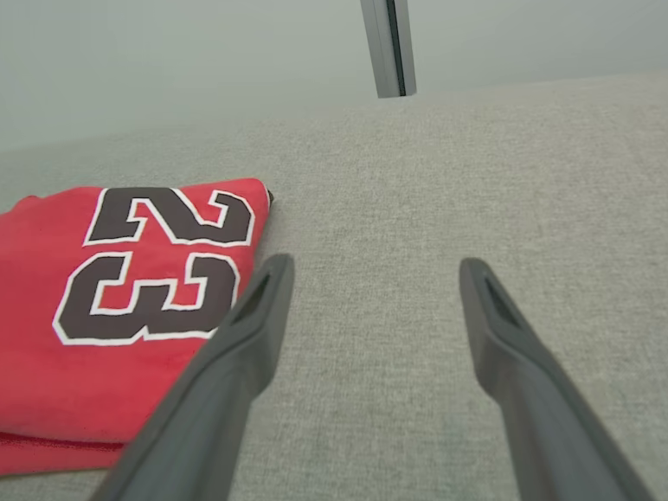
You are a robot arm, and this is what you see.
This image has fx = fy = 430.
Which object has the greater depth, the point at (616, 82) or the point at (491, 182)? Format: JSON
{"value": "point at (616, 82)"}

What's the depth to the point at (73, 127)? Answer in cm. Format: JSON
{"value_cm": 85.2}

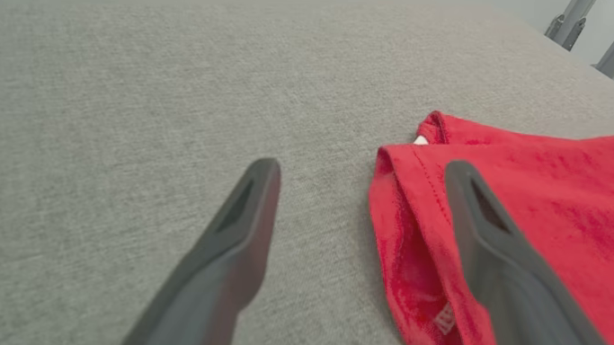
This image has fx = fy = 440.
Which object has the greater depth, the point at (600, 145) or the point at (292, 22)? Format: JSON
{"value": "point at (292, 22)"}

What's the depth to the point at (221, 80)? Answer in cm. Format: JSON
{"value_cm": 23.1}

